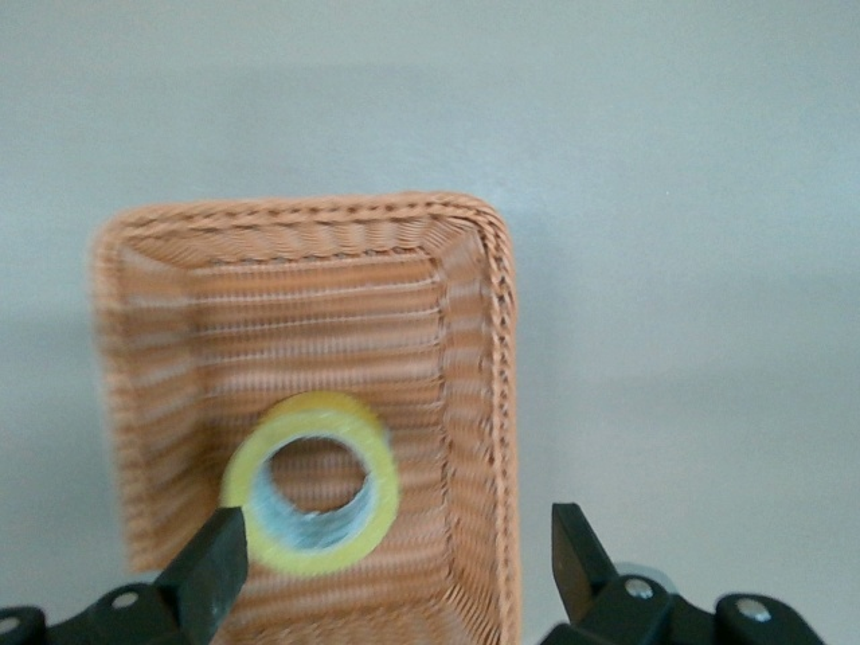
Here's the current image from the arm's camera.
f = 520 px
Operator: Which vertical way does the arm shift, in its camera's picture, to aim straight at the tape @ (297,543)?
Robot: Down.
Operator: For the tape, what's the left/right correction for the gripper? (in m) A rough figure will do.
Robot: 0.08 m to the left.
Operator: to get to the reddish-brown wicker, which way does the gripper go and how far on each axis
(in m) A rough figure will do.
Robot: 0.12 m to the left / 0.05 m up / 0.20 m forward.
